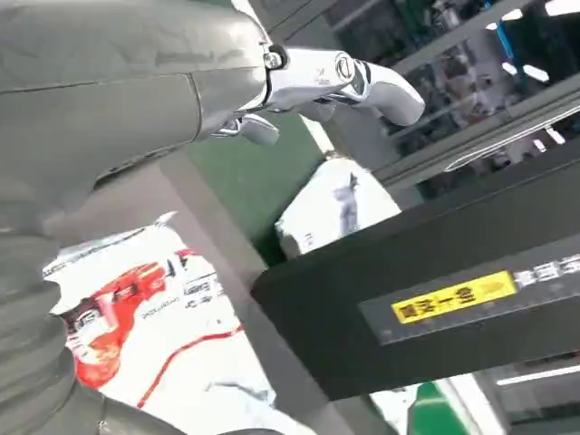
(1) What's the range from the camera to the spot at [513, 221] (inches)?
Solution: The spot at [513, 221] sits 9.0 inches from the camera.
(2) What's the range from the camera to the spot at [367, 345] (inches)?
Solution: The spot at [367, 345] sits 12.3 inches from the camera.
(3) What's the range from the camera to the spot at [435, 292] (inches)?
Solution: The spot at [435, 292] sits 10.6 inches from the camera.
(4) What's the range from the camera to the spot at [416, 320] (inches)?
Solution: The spot at [416, 320] sits 11.2 inches from the camera.
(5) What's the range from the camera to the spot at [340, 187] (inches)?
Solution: The spot at [340, 187] sits 21.0 inches from the camera.
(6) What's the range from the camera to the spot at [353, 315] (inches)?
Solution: The spot at [353, 315] sits 11.9 inches from the camera.
